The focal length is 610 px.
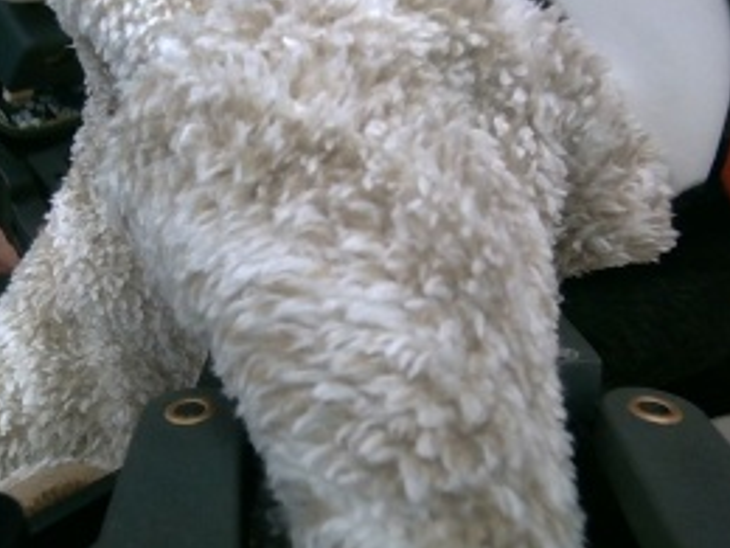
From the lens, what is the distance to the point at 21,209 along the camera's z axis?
0.179 metres

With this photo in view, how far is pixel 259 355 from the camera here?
6.9 cm

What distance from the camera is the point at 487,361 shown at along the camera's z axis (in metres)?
0.068

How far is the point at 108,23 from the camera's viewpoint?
89 millimetres

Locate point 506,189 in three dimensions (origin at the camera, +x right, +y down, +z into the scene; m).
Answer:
(0.018, -0.011, 0.079)

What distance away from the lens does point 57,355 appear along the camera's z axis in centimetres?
10.0

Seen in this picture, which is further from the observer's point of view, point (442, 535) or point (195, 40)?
point (195, 40)

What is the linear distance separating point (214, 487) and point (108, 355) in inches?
1.90

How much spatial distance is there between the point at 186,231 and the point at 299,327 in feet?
0.067

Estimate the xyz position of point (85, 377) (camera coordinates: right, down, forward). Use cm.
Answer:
(-4.7, 1.8, 10.0)

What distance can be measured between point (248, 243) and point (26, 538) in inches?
1.55

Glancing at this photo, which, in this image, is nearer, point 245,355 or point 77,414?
point 245,355

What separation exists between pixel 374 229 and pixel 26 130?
161mm

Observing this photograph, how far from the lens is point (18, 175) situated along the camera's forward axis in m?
0.180

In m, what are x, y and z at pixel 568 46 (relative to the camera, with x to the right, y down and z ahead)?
(0.029, -0.032, 0.088)

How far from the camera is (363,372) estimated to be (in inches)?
2.60

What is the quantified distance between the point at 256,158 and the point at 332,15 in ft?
0.084

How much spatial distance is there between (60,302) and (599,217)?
0.295ft

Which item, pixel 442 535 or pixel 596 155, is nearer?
pixel 442 535

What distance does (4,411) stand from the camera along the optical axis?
3.83 inches

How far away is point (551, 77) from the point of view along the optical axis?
8.7cm
